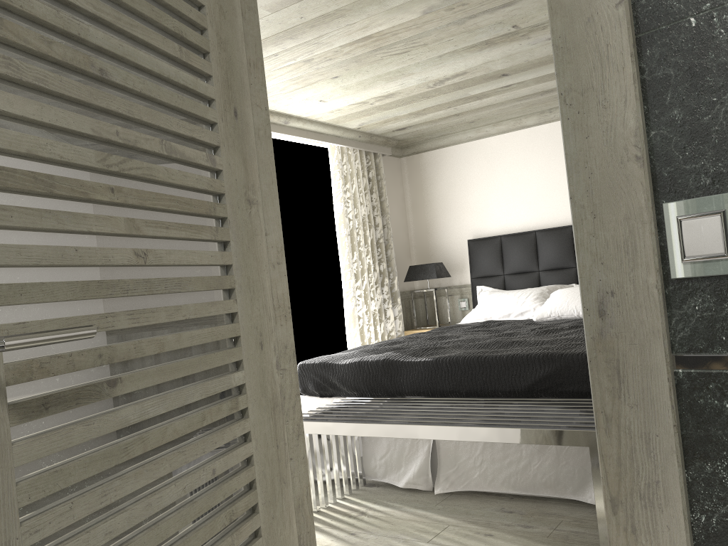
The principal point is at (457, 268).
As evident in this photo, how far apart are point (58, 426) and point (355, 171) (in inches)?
211

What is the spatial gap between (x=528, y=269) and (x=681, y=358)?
17.5 feet

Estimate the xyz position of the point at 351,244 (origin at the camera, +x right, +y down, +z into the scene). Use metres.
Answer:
(-1.06, -0.24, 6.22)

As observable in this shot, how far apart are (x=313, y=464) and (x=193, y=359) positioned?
88.8 inches

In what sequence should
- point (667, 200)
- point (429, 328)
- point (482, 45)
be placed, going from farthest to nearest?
point (429, 328) > point (482, 45) > point (667, 200)

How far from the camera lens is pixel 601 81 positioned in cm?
110

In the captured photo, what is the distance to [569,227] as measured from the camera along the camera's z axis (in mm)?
6160

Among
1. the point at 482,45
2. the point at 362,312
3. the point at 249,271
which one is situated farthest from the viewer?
the point at 362,312

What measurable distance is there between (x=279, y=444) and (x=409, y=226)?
5.48m

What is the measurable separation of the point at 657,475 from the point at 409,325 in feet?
20.0

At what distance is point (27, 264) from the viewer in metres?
1.07

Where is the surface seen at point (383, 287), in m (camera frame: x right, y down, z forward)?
(-0.78, 0.20, 6.55)

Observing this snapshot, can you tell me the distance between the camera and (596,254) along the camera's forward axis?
1122 millimetres

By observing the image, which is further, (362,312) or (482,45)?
(362,312)

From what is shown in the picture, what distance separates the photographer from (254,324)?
5.87ft

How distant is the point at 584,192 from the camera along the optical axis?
1130mm

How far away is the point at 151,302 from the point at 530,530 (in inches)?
87.8

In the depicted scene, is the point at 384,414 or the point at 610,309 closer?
the point at 610,309

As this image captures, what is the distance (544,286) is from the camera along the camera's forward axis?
600 centimetres

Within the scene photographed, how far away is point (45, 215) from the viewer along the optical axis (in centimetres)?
112

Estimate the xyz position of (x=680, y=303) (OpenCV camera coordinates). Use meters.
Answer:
(0.38, 0.06, 1.05)

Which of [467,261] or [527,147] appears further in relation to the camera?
[467,261]

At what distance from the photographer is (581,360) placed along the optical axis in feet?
10.6
